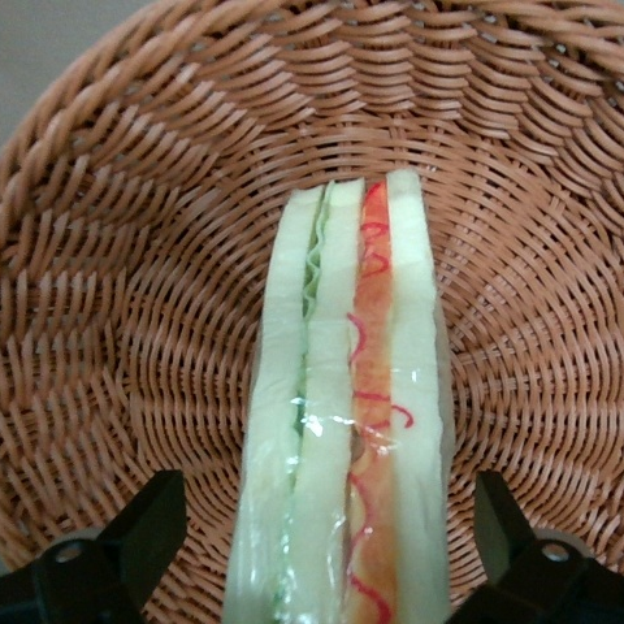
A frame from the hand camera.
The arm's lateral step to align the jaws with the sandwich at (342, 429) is 5 millimeters to the right.
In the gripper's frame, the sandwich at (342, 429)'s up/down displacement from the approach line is 32 millimeters up.
